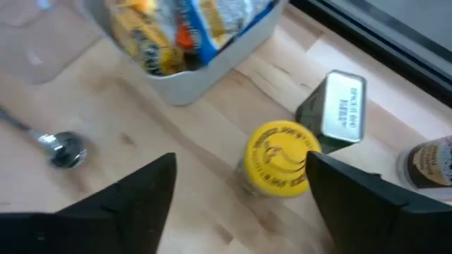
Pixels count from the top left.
The yellow-lidded jar at pixel (277, 159) lies at roughly 14.0 cm from the camera.
